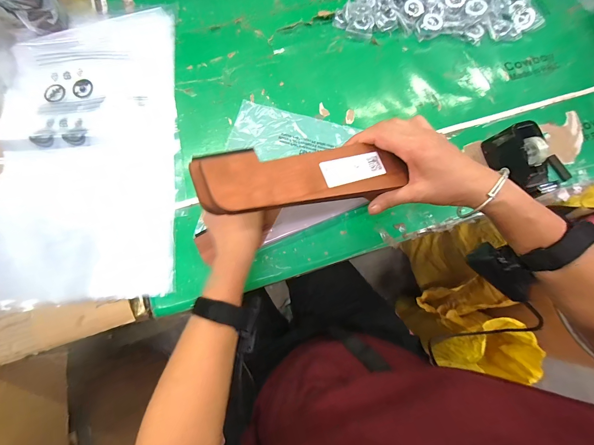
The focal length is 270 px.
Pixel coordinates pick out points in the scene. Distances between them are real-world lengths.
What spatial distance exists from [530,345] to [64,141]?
3.197 ft

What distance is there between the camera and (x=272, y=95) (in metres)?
0.472

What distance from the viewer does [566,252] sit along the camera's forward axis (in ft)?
0.880

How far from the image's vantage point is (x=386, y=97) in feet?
1.588

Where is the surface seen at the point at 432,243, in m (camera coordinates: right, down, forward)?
(0.425, 0.067, 0.859)

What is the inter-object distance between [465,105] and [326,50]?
26.5cm

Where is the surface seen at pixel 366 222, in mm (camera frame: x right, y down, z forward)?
(108, 0, 426)

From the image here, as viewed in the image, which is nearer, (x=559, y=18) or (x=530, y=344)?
(x=559, y=18)

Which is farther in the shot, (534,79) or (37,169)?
(534,79)

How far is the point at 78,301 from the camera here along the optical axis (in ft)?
1.242

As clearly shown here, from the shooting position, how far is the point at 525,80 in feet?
1.624

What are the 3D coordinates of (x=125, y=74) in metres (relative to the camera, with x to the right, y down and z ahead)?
(-0.287, -0.247, 0.460)

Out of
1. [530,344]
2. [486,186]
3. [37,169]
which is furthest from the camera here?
[530,344]

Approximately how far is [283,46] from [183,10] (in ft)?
0.644

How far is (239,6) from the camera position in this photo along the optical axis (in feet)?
1.675

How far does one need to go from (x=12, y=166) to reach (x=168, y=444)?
1.491 ft

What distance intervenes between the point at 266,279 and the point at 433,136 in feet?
0.929

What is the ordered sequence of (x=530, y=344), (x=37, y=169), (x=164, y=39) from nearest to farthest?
1. (x=37, y=169)
2. (x=164, y=39)
3. (x=530, y=344)

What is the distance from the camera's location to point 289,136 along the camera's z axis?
461 millimetres

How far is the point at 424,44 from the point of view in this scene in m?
0.509

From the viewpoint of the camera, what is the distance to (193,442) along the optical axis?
23.5 centimetres

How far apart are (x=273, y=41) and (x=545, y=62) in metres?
0.487
